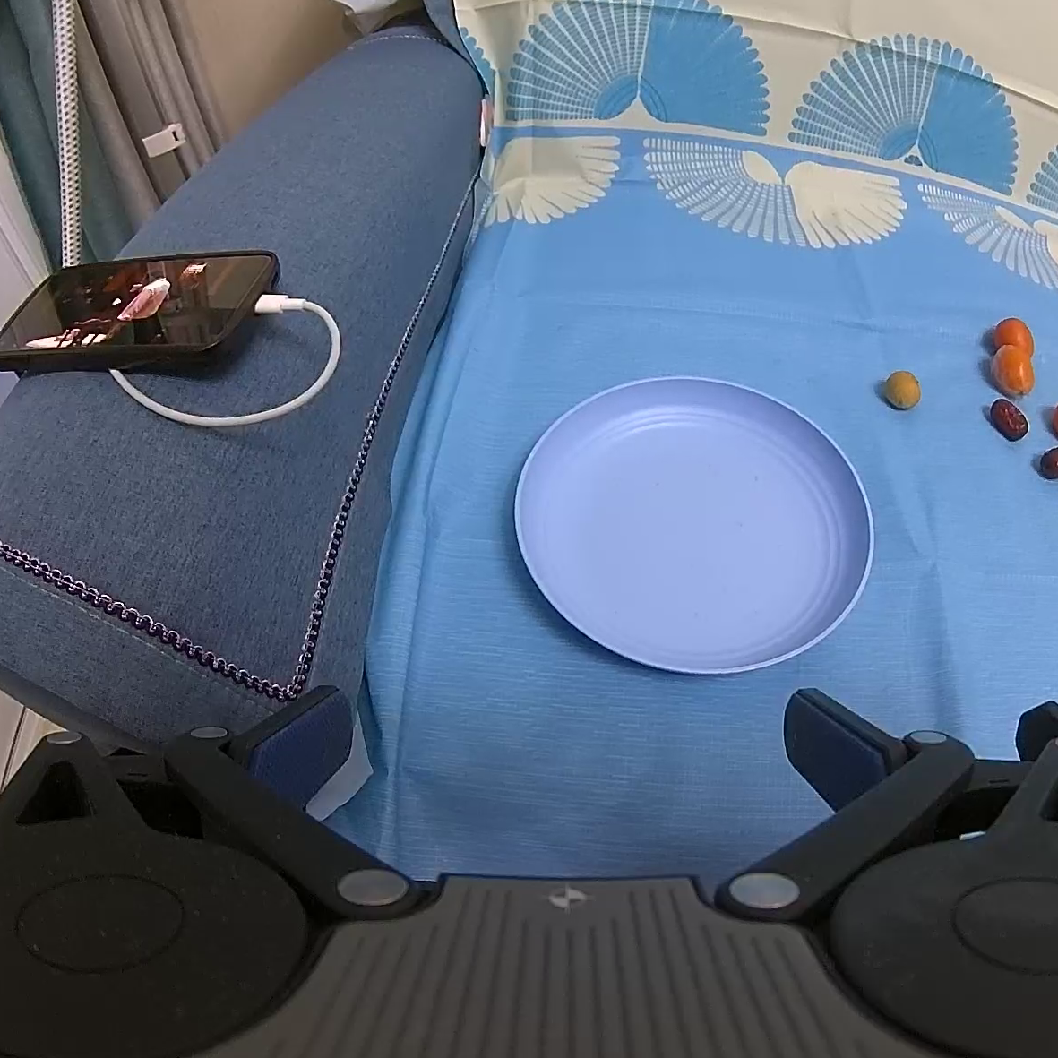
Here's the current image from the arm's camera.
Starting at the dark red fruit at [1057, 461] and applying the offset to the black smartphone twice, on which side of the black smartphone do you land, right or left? left
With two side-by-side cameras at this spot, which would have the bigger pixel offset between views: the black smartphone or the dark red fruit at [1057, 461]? the black smartphone
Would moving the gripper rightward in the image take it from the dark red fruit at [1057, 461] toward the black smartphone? no
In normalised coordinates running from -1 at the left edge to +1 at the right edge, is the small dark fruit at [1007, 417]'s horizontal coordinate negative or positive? positive
